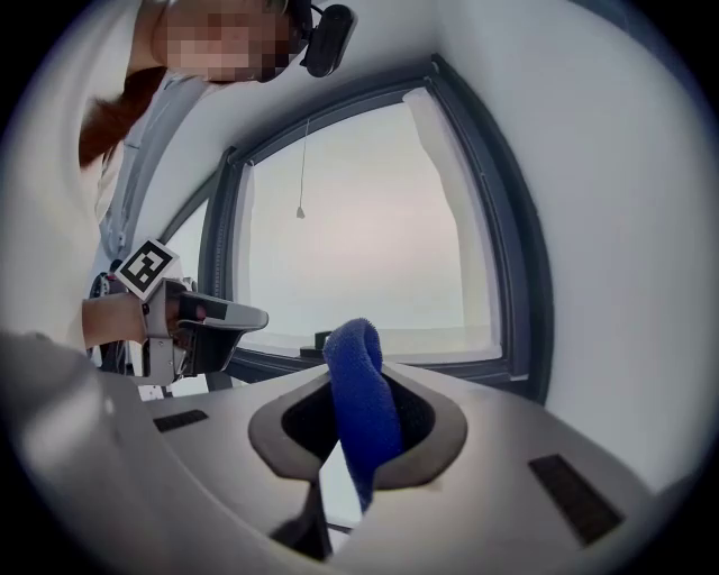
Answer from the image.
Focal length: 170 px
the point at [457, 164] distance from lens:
30.6 centimeters
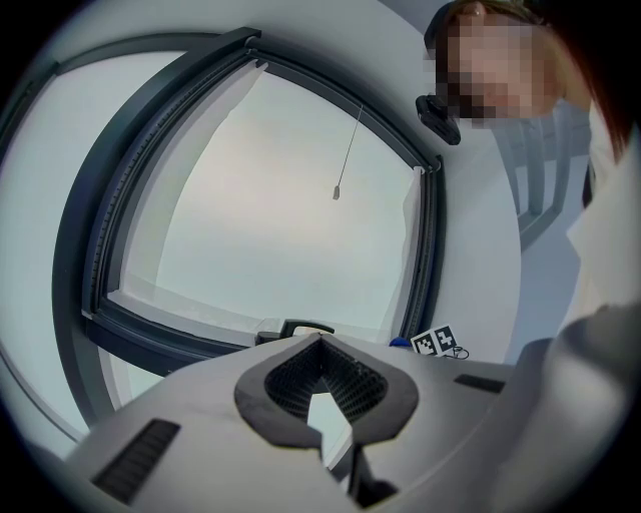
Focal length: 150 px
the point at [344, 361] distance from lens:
7.6 centimeters
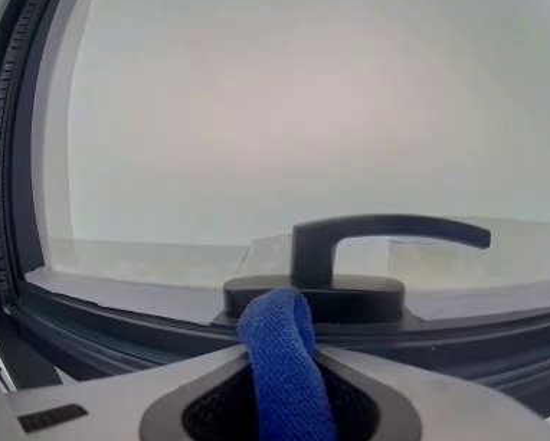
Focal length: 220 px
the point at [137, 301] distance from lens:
15.7 centimeters
